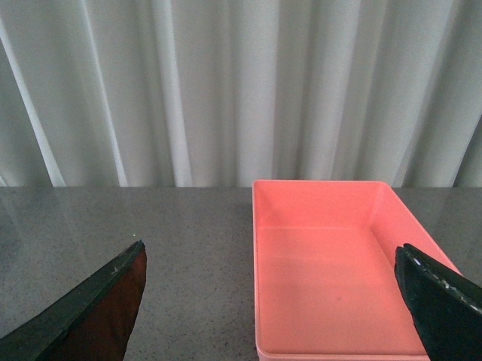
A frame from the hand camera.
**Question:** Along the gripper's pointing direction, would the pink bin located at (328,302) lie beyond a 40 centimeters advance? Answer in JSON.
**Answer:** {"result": false}

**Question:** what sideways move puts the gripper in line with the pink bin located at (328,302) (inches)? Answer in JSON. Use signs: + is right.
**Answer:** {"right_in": 4.4}

